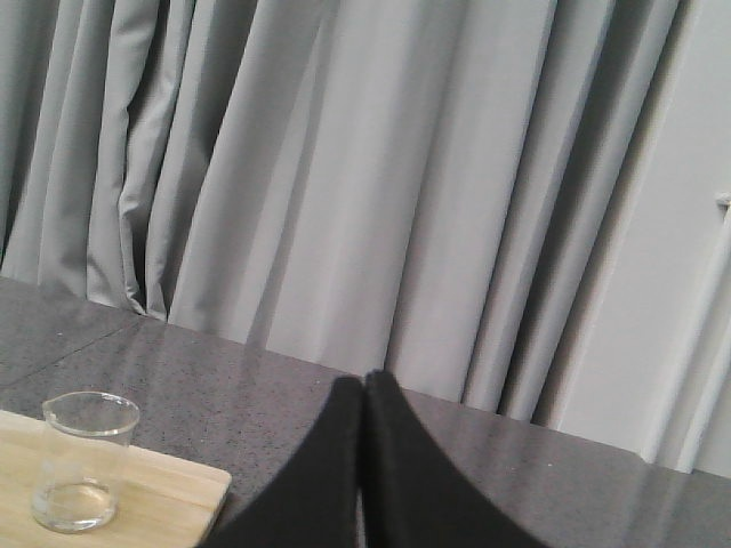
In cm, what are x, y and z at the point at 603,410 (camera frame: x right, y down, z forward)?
(31.1, 19.7, 75.0)

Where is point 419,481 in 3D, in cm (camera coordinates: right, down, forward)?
(0.7, 2.9, 7.5)

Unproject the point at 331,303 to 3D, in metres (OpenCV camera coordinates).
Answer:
(-0.050, 0.054, 0.739)

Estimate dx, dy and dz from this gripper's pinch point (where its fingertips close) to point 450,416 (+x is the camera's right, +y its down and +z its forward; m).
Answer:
(0.099, 0.158, 0.576)

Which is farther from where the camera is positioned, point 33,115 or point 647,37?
point 33,115

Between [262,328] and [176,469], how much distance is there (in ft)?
1.268

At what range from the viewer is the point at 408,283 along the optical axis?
753mm

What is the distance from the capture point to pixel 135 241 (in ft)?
2.372

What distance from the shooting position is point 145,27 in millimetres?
693

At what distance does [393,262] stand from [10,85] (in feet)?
1.758

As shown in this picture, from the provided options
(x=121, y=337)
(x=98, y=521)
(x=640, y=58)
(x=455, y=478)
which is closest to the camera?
(x=455, y=478)

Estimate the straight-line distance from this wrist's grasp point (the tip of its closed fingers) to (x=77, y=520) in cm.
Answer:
27.3

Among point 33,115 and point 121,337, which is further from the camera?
point 33,115

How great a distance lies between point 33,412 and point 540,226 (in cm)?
57.9

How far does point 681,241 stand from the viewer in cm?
71.8

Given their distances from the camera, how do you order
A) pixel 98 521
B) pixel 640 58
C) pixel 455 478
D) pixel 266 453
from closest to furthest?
1. pixel 455 478
2. pixel 98 521
3. pixel 266 453
4. pixel 640 58

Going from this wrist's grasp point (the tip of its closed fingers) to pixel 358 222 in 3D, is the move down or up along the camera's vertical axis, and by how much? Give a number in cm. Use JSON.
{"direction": "up", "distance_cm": 8.4}

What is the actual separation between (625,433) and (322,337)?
1.390ft

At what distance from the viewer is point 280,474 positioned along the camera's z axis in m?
0.077

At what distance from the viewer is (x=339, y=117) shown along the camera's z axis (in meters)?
0.741

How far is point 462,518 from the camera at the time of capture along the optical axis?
0.066 m

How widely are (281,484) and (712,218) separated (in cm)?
78.2

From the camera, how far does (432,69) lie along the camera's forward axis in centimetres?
70.8

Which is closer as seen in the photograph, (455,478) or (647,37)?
(455,478)

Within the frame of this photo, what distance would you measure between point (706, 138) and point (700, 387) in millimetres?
316

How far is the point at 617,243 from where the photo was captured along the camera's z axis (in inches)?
28.49

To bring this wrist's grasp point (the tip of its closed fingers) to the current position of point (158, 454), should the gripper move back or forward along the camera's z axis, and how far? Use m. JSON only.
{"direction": "forward", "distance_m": 0.283}
